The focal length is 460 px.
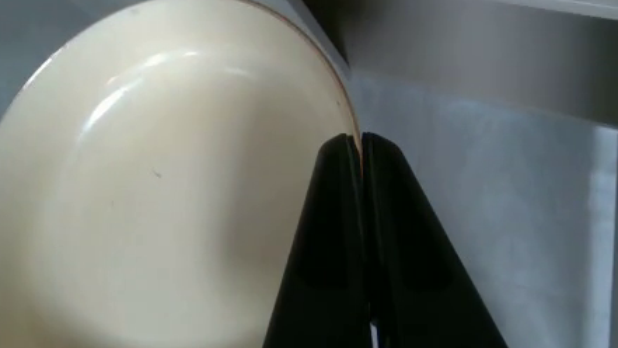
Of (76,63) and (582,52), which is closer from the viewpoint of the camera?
(76,63)

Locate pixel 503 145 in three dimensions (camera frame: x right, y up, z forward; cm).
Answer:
(31.7, 4.7, 73.3)

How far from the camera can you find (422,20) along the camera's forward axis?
642mm

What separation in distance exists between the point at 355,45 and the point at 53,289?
1.927 feet

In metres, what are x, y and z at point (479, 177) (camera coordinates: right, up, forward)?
(0.279, -0.005, 0.738)

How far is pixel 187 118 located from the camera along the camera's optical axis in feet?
0.553

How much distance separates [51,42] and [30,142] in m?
0.631

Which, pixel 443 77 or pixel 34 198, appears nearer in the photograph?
pixel 34 198

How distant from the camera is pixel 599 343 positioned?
66.4 centimetres

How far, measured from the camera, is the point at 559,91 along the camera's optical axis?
586 mm

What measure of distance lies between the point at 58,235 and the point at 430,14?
58.8 cm

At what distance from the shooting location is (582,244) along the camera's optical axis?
0.685 m

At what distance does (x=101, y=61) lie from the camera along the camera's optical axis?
0.170 meters

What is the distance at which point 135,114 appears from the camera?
6.84 inches

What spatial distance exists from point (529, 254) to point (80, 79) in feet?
2.310

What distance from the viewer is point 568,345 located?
67.9 cm

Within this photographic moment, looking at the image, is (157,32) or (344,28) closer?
(157,32)
